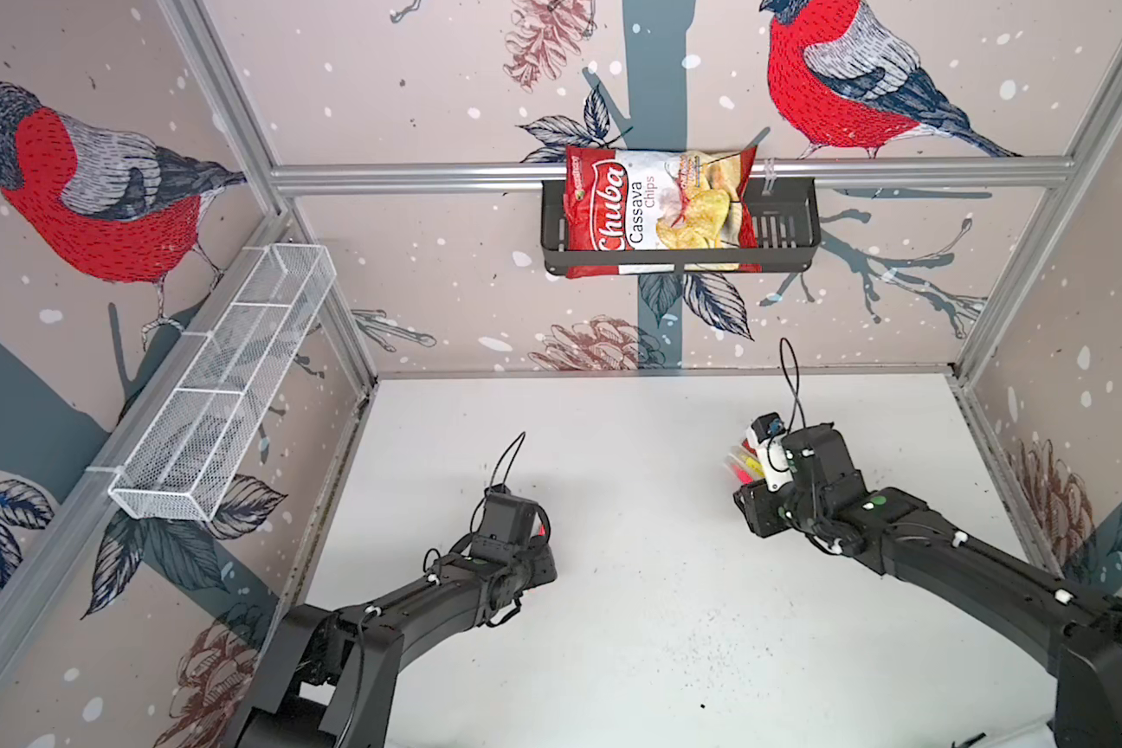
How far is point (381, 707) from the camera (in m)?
0.460
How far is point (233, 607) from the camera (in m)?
0.886
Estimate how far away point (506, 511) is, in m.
0.738
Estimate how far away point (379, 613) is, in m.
0.514
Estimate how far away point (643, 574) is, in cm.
95.7
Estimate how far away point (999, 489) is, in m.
1.081
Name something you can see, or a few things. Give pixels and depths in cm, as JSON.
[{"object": "white wire mesh shelf", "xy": [269, 309], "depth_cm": 89.2}]
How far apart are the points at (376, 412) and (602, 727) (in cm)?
71.8
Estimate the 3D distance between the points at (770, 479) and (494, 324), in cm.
65.2
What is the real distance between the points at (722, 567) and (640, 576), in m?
0.129
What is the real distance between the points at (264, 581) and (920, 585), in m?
0.911
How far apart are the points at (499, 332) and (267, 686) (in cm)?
84.1
